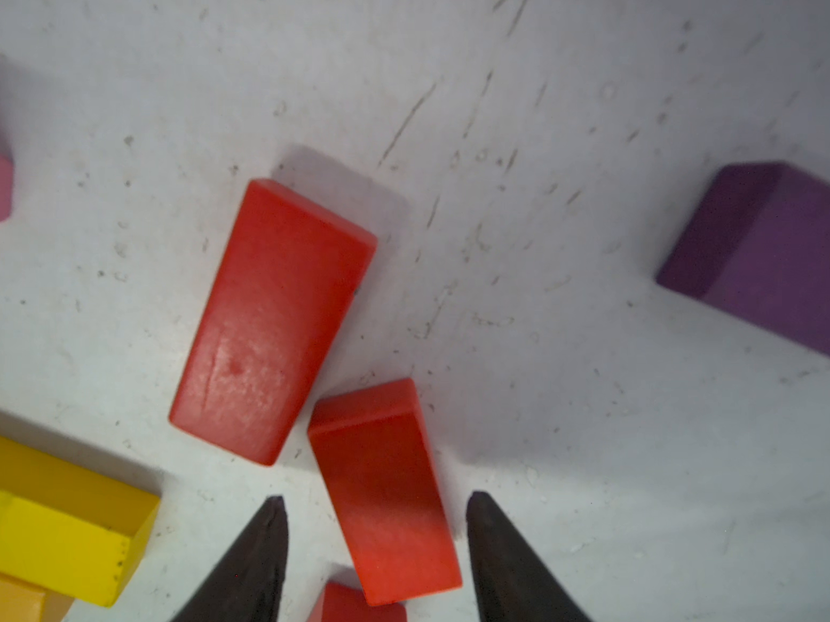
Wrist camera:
To center the red block seen at 376,451 on the gripper's axis, what sideways and vertical motion is required?

left by 0.0 cm; up by 1.8 cm

How far back from the lens is the red block seen at 376,451?
Options: 4.5 cm | 9.1 cm

9.1 cm

